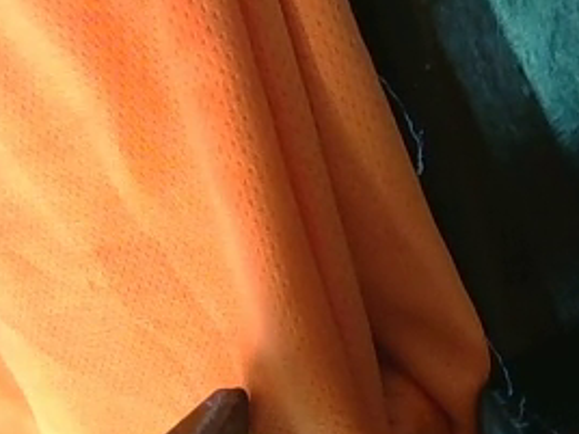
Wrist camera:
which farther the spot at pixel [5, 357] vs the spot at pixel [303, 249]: spot at pixel [5, 357]
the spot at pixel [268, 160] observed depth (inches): 5
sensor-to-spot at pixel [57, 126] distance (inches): 6
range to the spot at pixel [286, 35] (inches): 5
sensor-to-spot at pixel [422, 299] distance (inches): 5
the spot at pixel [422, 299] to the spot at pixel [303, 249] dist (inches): 1
